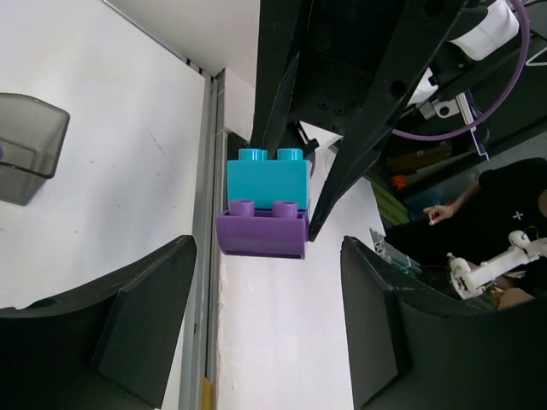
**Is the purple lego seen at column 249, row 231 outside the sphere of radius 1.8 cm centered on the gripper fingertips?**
Yes.

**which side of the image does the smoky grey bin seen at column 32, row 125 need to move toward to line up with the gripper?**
right

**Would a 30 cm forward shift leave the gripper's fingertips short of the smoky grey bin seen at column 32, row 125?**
No.

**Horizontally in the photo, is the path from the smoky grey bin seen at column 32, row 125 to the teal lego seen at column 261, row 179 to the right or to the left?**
right

